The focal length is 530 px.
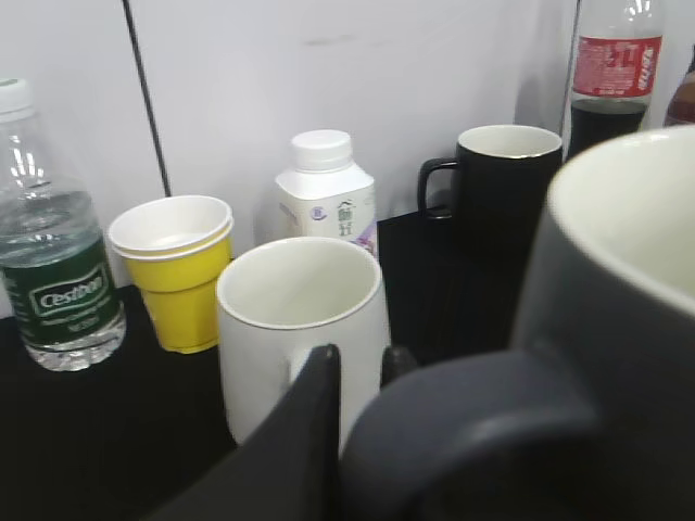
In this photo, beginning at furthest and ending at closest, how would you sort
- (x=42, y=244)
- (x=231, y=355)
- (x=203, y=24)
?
(x=203, y=24)
(x=42, y=244)
(x=231, y=355)

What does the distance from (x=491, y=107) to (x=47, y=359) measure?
0.412 meters

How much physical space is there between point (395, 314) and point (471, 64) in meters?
0.246

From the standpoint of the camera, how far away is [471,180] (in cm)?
41.7

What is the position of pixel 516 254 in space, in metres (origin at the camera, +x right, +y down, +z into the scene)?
(0.132, 0.009, 0.420)

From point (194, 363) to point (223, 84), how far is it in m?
0.197

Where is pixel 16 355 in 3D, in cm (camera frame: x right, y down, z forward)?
(-21.2, 7.2, 34.5)

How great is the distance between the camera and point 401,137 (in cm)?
47.0

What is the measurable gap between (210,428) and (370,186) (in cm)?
17.0

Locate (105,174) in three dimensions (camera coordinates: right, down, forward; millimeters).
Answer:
(-169, -48, 376)

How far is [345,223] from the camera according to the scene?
0.339 m

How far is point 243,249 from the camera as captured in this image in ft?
1.476

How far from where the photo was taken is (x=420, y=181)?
1.448 ft

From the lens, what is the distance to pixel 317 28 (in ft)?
1.312

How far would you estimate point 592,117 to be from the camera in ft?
1.425

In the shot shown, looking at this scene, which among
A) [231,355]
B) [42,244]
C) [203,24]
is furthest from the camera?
[203,24]

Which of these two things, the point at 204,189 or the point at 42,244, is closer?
the point at 42,244

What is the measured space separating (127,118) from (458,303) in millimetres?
260

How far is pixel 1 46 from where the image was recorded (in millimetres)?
319

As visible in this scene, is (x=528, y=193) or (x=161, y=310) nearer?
(x=161, y=310)

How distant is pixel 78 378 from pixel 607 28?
1.464ft

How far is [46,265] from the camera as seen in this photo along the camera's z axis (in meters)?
0.300

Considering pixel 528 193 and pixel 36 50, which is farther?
pixel 528 193
